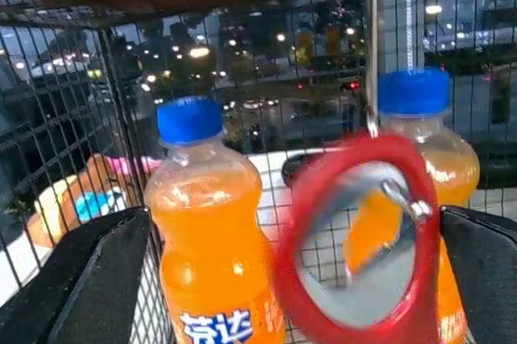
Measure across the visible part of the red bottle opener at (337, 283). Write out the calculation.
Actual size ≈ 4.0 cm
Opposite edges: (274, 290), (436, 274)
Apparent size = sqrt((436 - 274)^2 + (290 - 274)^2) = 163 px
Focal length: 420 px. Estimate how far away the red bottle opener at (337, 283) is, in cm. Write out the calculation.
Depth = focal length * actual size / apparent size = 420 * 4.0 / 163 = 10.3 cm
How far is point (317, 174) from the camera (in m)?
0.092
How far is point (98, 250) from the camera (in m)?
0.075
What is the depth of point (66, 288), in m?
0.066
